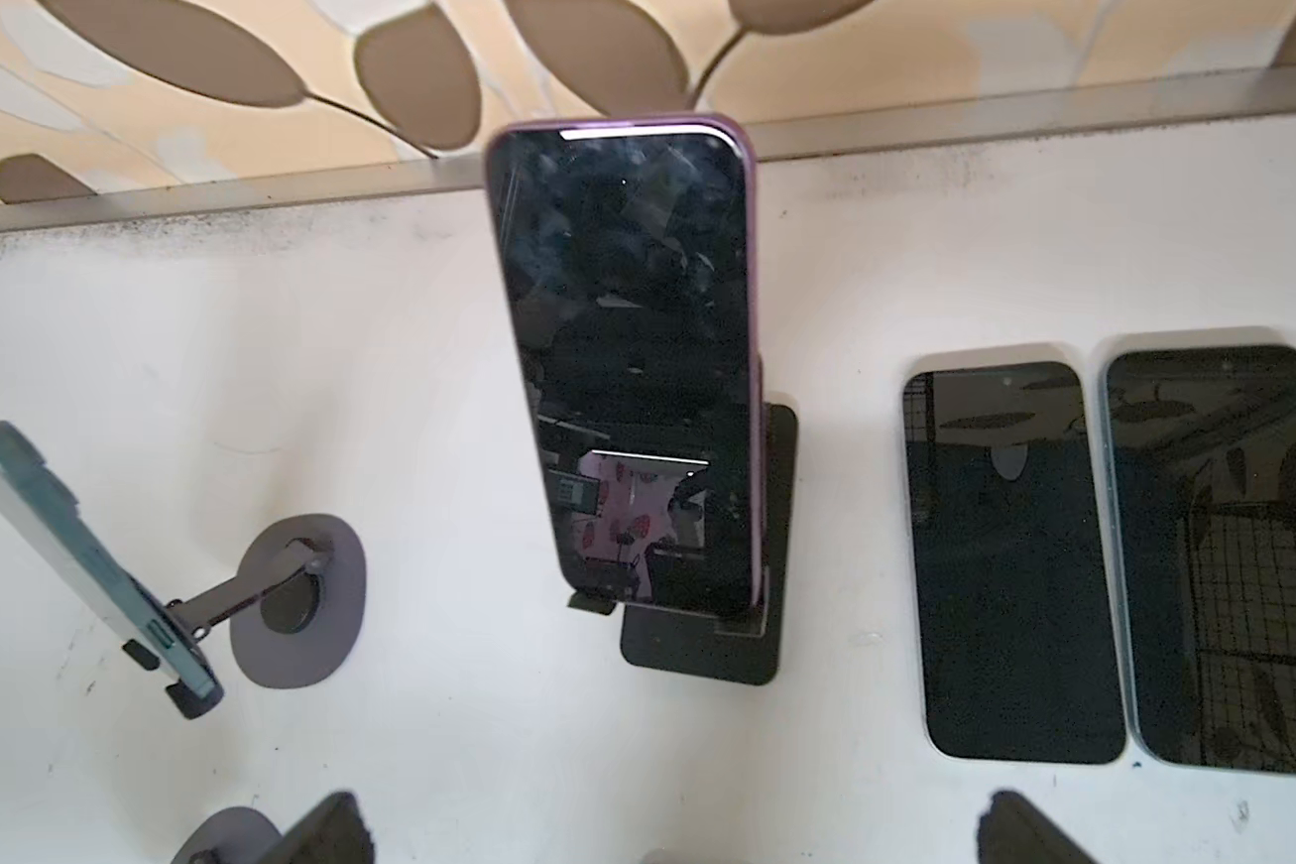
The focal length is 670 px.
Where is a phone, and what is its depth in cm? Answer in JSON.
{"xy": [621, 203], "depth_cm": 16.5}
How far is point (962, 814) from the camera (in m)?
0.257
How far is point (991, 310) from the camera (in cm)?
29.7
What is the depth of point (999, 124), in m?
0.329
